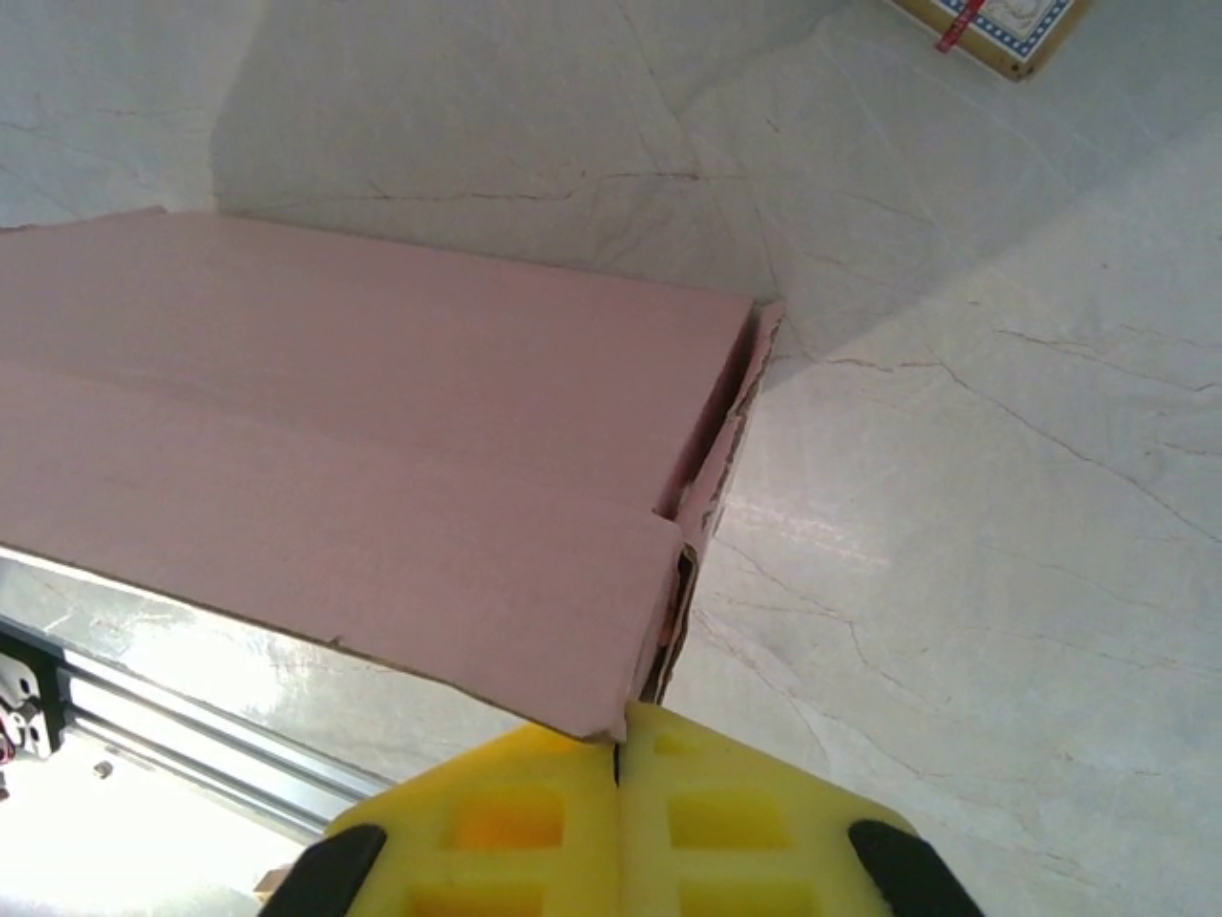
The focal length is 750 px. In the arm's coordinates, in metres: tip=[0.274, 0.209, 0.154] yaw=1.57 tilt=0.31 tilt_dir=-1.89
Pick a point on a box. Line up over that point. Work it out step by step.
Box: pixel (443, 467)
Where the gripper would land: (749, 413)
Offset right in the image ≈ -0.032 m
Offset up in the image ≈ 0.026 m (as if seen from straight overhead; perspective puts the point's pixel below the landing spot)
Image right, in the arm's axes = (cos(yaw), sin(yaw)) = (cos(1.57), sin(1.57)) = (0.001, 1.000)
Image up, in the arm's axes = (-sin(yaw), cos(yaw)) = (-1.000, 0.001)
Move = offset right × image right + offset up × image up = -0.032 × (0.001, 1.000) + 0.026 × (-1.000, 0.001) = (-0.026, -0.032) m
Target = tip + move = (0.274, 0.209) + (-0.026, -0.032) = (0.248, 0.177) m
Length of the move = √((-0.026)² + (-0.032)²) = 0.041 m
Lined up before the move (within 0.02 m)? 0.041 ≥ 0.02, so no
